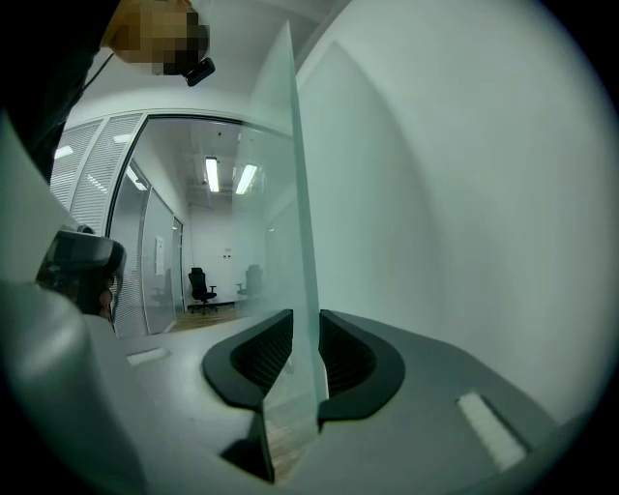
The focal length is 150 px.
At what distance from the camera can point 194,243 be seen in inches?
125.99

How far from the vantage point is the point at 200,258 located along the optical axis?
320.8 cm

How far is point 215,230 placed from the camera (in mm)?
3536

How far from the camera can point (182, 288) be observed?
267.6 centimetres

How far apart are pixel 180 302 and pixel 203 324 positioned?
104.9 cm

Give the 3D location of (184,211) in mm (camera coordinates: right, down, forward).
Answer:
(-3121, -710, 2963)

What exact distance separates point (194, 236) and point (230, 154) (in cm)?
224.2

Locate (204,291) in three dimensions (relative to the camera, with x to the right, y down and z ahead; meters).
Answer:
(-2.422, 1.198, 2.855)

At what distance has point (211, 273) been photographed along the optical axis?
3278 mm

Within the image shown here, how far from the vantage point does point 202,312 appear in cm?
256.4

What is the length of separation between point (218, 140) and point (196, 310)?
3.676 meters

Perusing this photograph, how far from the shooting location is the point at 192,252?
122.94 inches

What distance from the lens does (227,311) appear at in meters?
2.772

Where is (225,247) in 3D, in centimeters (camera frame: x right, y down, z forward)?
(-224.3, 19.6, 361.3)

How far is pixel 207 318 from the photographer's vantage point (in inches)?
91.00

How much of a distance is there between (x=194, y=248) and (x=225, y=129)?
287.0 centimetres
